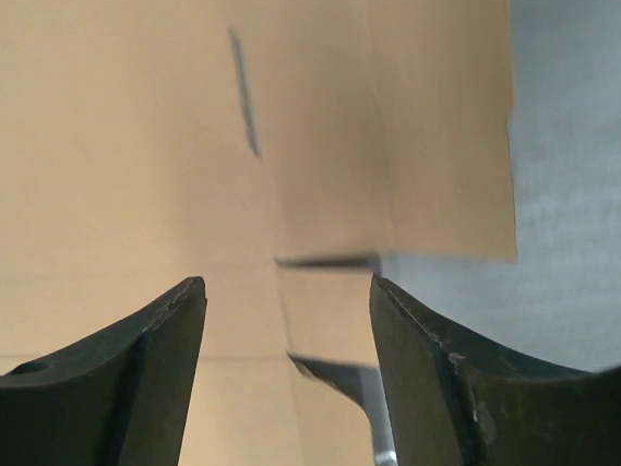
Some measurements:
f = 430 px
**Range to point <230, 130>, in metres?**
0.223 m from the camera.

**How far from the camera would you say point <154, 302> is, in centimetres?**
Depth: 11.5 cm.

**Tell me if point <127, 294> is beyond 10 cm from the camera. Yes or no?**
yes

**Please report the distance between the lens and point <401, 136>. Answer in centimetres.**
Somewhere near 20.5 cm.

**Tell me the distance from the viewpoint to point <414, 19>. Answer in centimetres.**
I'd estimate 19.0 cm.

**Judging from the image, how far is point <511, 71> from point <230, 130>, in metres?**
~0.134 m

